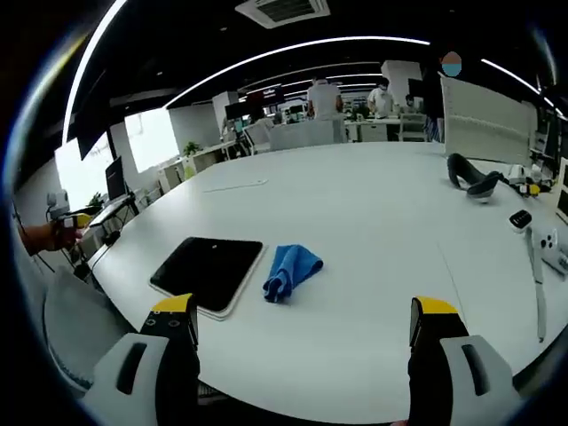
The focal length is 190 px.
Question: Which is nearer to us in this shot, pixel (280, 353) or pixel (409, 132)?
Answer: pixel (280, 353)

Question: Which is nearer to us in this shot, pixel (319, 131) or pixel (169, 105)?
Answer: pixel (319, 131)

Question: Which is nearer to us in this shot, pixel (284, 368) or pixel (183, 301)?
Answer: pixel (183, 301)

